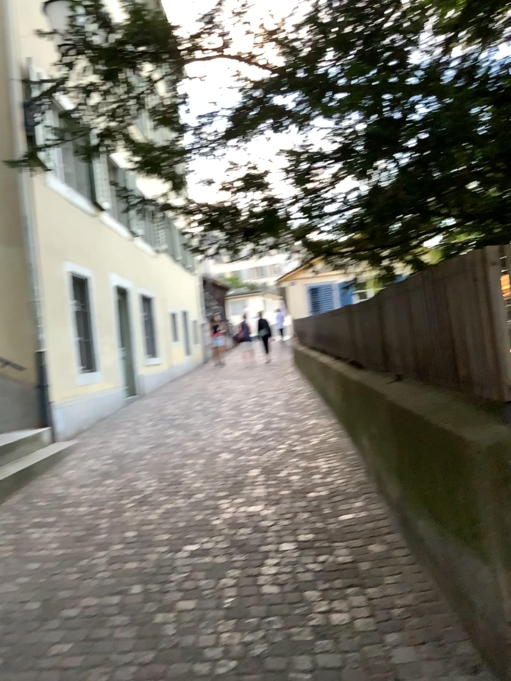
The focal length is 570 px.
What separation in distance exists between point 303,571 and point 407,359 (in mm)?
1309

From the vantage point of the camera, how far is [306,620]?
8.71ft

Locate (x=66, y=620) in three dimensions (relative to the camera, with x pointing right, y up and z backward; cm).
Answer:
(-92, -140, -278)

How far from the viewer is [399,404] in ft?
9.87

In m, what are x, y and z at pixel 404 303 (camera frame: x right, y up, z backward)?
(0.81, 0.16, -3.07)

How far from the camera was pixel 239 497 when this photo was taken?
4.43m

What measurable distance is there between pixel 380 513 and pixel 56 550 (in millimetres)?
2102

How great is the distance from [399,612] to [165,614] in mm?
1121

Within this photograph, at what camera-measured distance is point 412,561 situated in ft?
9.84

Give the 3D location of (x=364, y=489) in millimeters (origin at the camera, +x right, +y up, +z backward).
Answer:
(818, -1160, -4230)

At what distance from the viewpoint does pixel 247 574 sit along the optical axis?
3.15 meters

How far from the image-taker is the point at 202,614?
2.78 meters

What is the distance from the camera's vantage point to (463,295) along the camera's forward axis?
255 centimetres

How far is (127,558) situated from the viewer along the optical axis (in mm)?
3447

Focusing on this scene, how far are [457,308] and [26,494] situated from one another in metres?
3.79

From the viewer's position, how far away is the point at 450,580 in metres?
2.39

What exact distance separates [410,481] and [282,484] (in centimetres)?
192
